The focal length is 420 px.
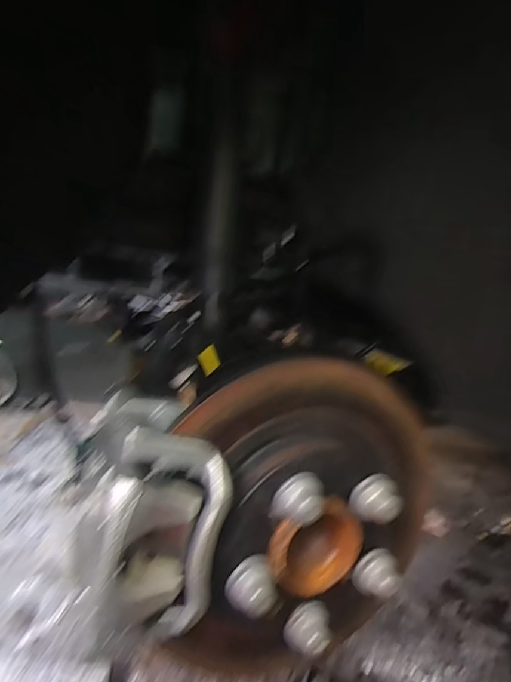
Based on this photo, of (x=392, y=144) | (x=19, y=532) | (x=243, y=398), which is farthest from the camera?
(x=19, y=532)

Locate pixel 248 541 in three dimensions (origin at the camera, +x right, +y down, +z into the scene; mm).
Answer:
(-5, 134, 278)

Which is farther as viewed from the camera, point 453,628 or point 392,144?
point 453,628

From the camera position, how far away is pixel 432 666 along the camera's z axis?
1850mm

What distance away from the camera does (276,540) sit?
0.941ft

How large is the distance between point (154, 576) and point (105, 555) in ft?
0.15

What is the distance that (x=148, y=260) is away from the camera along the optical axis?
60.0 centimetres

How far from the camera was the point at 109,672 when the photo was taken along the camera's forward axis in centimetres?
135.5

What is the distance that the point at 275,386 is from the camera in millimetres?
293

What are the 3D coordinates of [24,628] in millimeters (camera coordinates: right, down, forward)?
(-1014, 1260, 1823)

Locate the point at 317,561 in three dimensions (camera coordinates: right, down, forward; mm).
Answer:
(47, 166, 314)

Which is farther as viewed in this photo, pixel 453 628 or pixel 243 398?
pixel 453 628

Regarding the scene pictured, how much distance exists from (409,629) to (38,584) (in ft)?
5.96

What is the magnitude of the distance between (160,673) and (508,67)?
7.131 ft

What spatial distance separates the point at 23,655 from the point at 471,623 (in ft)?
6.82

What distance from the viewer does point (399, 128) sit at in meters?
0.51

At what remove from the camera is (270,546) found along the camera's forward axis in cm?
28.7

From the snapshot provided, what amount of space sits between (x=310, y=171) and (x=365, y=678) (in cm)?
207.2

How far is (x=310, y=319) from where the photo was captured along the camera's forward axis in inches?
24.34

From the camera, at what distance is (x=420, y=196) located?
55.0cm

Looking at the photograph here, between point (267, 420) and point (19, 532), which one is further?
point (19, 532)

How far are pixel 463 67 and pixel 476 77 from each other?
19 mm

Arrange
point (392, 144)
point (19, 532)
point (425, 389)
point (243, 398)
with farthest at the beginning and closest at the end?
point (19, 532)
point (425, 389)
point (392, 144)
point (243, 398)
